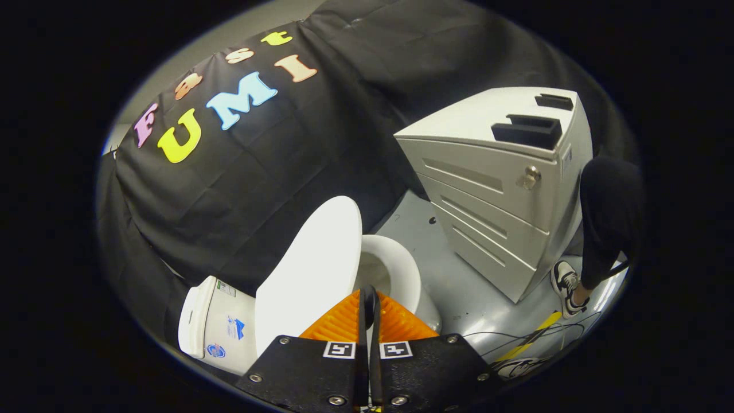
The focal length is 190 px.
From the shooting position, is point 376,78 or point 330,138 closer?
point 376,78

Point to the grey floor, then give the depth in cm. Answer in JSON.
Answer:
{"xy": [458, 286], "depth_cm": 53.5}

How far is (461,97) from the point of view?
0.58m

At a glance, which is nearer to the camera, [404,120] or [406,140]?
[406,140]

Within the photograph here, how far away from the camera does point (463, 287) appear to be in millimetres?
523

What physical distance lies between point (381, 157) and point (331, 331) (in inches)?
47.72

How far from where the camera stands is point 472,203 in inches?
13.02

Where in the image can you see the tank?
(215, 324)

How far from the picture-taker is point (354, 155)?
1.08 meters

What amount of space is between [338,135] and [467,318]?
115.8cm

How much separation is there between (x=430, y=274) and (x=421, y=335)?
0.61m

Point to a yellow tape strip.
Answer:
[526, 345]

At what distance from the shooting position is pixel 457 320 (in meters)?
0.44

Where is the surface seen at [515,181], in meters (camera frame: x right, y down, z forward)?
(0.178, -0.046, 0.181)

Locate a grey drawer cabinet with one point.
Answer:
(504, 190)

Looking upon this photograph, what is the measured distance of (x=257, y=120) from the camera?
74.8 cm

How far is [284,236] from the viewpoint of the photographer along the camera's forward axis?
100.5cm

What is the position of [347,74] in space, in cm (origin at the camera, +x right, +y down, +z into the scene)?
(-14.2, -94.6, 80.3)

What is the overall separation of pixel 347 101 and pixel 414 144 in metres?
0.88

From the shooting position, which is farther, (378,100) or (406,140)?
(378,100)

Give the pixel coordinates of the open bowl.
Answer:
[396, 269]

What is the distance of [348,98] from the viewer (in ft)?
3.12
